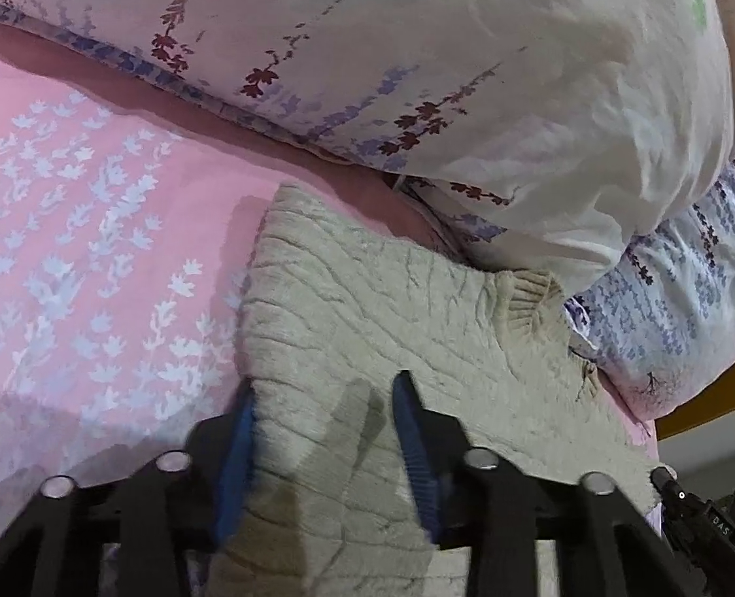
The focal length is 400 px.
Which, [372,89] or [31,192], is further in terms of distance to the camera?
[372,89]

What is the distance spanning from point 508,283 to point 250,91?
0.541 feet

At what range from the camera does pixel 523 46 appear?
4.43 inches

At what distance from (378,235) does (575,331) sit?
0.716 feet

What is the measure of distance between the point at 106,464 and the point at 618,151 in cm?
21.9

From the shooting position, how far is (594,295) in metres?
0.313

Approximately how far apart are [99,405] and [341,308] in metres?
0.087

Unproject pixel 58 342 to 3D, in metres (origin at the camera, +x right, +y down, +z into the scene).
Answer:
(-0.082, 0.013, 0.085)

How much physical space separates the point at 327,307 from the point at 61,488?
100 mm

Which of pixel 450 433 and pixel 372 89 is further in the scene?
pixel 372 89

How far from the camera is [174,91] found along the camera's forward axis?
0.465 feet

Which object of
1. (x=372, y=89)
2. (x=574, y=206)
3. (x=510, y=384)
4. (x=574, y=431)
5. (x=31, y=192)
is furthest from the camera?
(x=574, y=431)

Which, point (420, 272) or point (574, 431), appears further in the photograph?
point (574, 431)

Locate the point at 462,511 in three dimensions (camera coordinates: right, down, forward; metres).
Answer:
(0.019, 0.041, 0.068)

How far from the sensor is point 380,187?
204mm

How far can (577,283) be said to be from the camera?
0.246 metres

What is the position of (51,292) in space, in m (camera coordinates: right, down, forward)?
(-0.088, -0.001, 0.088)

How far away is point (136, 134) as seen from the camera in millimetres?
124

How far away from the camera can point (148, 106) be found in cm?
13.2

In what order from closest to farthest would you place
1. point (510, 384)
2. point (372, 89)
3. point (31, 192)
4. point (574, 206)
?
point (31, 192)
point (372, 89)
point (574, 206)
point (510, 384)

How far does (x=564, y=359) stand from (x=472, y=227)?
16.4cm

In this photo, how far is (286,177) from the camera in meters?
0.165

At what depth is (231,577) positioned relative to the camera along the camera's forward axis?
0.083m
